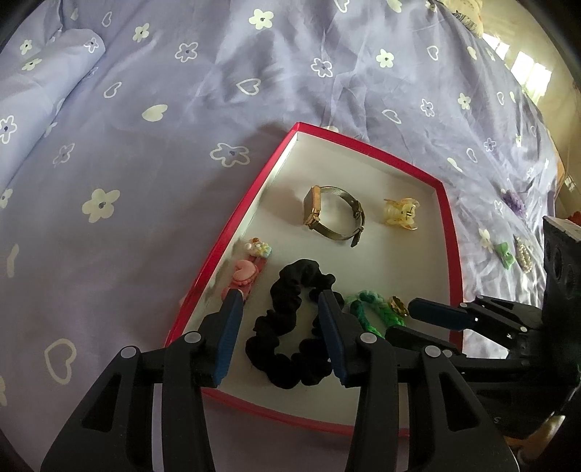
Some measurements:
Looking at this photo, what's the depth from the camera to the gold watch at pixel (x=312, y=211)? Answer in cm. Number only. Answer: 18.5
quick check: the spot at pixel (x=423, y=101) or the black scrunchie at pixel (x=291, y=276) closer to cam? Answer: black scrunchie at pixel (x=291, y=276)
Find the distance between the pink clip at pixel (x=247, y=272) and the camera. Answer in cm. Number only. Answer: 15.6
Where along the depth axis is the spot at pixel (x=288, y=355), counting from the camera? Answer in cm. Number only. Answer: 13.3
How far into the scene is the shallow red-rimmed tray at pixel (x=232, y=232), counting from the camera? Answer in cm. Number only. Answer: 16.5
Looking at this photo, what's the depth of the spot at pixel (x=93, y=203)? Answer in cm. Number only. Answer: 16.3
